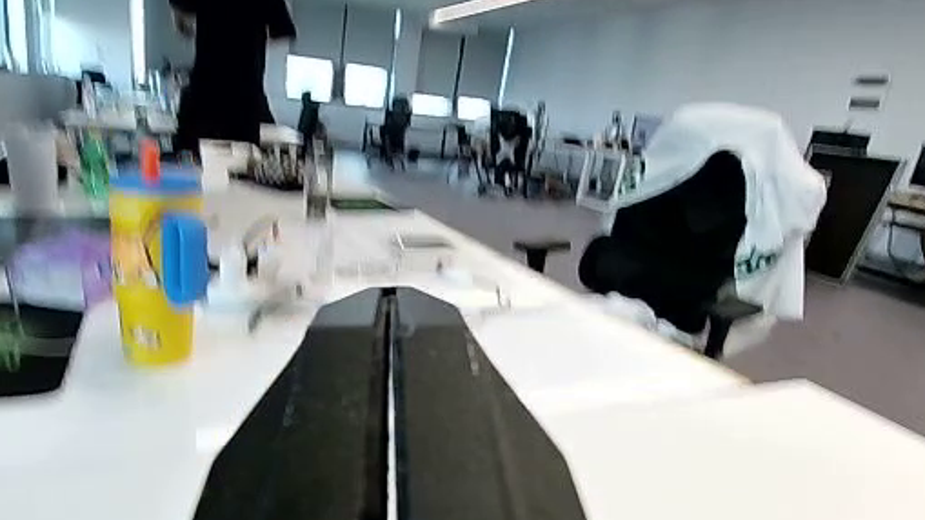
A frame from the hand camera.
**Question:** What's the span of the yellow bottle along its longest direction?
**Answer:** About 201 millimeters

